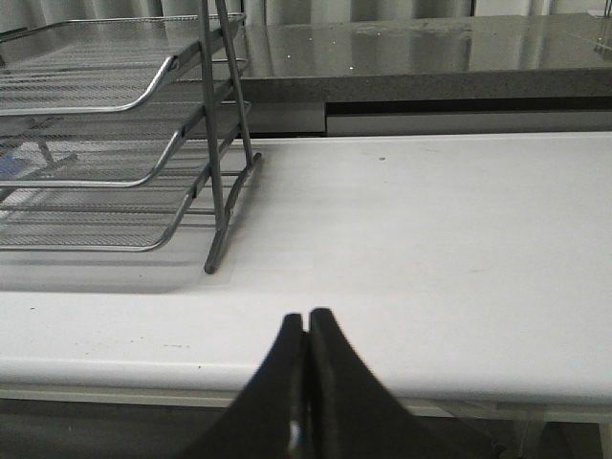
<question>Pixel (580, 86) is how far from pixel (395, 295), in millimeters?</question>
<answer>478 millimeters</answer>
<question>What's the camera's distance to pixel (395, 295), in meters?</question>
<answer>0.405 meters</answer>
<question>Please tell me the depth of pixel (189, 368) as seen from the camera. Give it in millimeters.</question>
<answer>347 millimeters</answer>
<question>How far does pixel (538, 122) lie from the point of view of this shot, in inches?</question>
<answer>27.9 inches</answer>
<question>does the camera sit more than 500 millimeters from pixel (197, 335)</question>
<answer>no</answer>
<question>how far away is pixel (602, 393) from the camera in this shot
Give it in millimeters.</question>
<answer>316 millimeters</answer>
